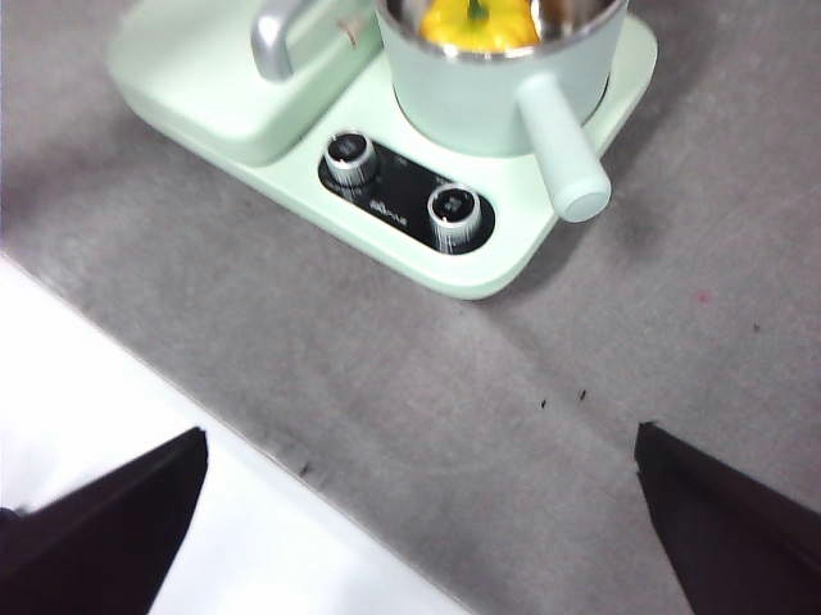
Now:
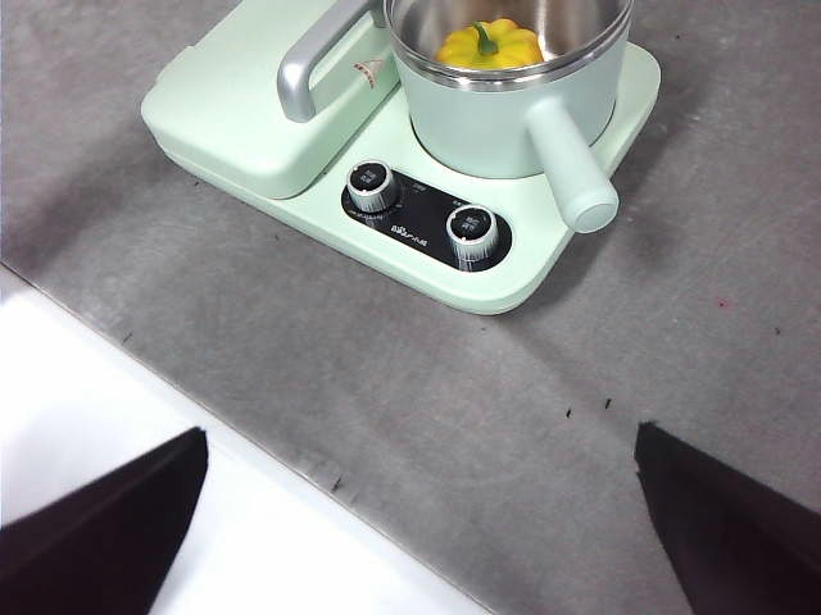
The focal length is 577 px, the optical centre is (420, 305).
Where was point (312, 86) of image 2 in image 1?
[289, 44]
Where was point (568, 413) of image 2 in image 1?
[543, 403]
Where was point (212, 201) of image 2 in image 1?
[180, 162]
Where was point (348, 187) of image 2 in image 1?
[325, 157]
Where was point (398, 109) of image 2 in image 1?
[380, 74]
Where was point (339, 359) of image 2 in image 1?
[311, 338]
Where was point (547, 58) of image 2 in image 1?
[539, 27]
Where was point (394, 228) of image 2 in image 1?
[373, 204]
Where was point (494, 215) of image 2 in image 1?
[478, 197]
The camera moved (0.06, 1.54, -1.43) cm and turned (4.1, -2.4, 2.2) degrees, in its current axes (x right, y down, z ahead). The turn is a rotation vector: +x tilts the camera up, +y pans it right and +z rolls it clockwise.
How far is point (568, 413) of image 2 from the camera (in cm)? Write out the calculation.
Same point in image 1: (543, 403)
Lens distortion: small
Corrected for the turn = (543, 403) rotated by (-4.1, 2.4, -2.2) degrees = (575, 442)
Shift in y = 442 − 413 = 29 px
Pixels from centre = 442 − 305 = 137 px
Depth = (focal length × move down − pixels from centre × move ahead) ÷ shift = (577 × 1.54 − 137 × (-1.43)) ÷ 29 = (888.58 − (-195.91)) ÷ 29 = 1084.49 ÷ 29 = 37.4 cm
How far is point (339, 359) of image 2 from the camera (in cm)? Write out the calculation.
Same point in image 1: (311, 338)
Lens distortion: small
Corrected for the turn = (311, 338) rotated by (-4.1, 2.4, -2.2) degrees = (337, 383)
Shift in y = 383 − 359 = 24 px
Pixels from centre = 383 − 305 = 78 px
Depth = (focal length × move down − pixels from centre × move ahead) ÷ shift = (577 × 1.54 − 78 × (-1.43)) ÷ 24 = (888.58 − (-111.54)) ÷ 24 = 1000.12 ÷ 24 = 41.7 cm
